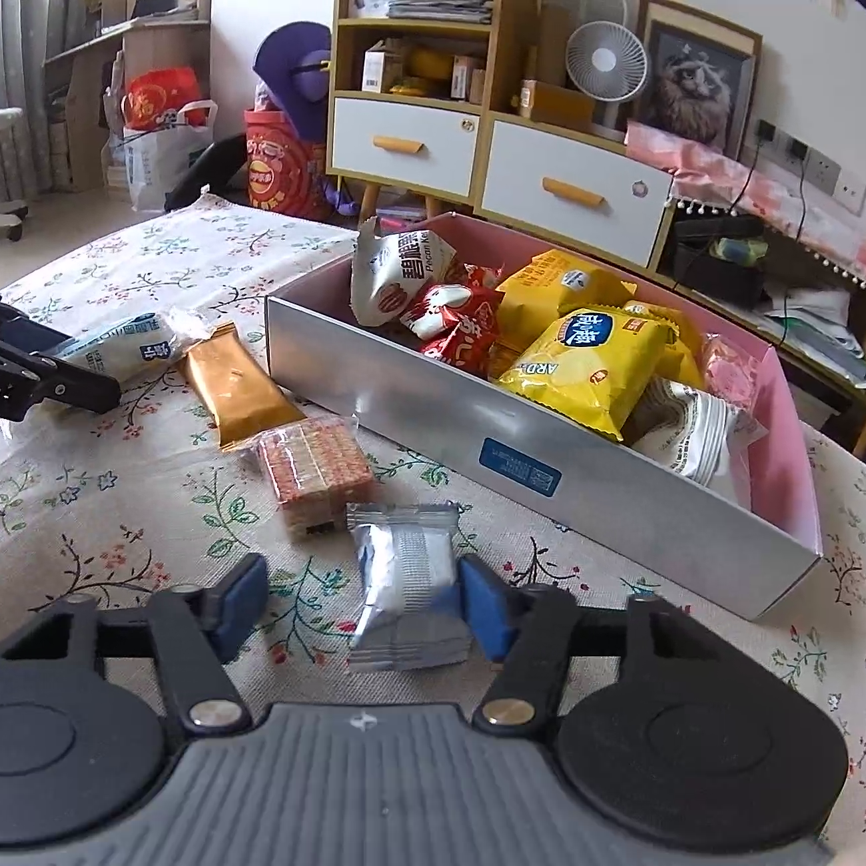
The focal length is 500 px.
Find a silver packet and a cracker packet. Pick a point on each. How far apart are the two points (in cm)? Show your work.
Silver packet: pixel (411, 623), depth ≈ 13.0 cm
Cracker packet: pixel (592, 365), depth ≈ 16.8 cm
Gap in the image plane ≈ 10.7 cm
Depth gap = 16.8 - 13.0 = 3.8 cm
Distance = sqrt(gap in the image plane^2 + depth gap^2) = sqrt(10.7^2 + 3.8^2) = 11.4 cm
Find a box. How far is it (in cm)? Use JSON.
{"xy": [382, 70], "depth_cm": 85.1}
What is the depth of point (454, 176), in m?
0.906
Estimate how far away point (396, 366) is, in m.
0.185
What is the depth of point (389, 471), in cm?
19.9
